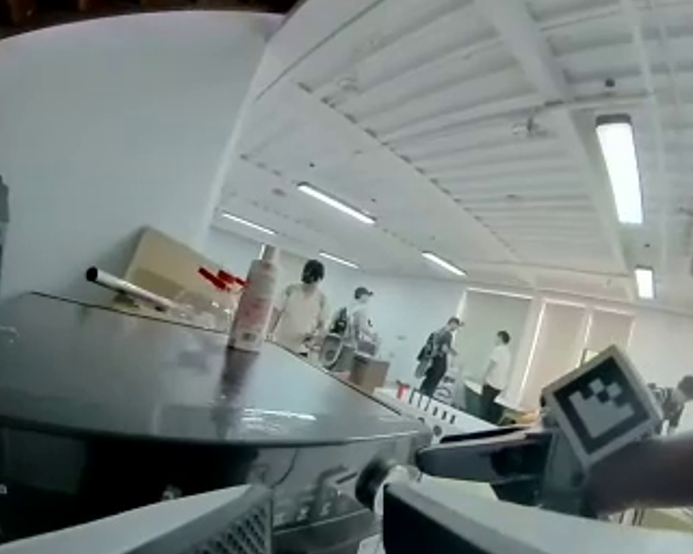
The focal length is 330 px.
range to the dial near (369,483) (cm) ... 32
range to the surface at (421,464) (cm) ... 24
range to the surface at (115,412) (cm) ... 20
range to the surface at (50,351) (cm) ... 26
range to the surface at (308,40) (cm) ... 167
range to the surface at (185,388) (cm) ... 30
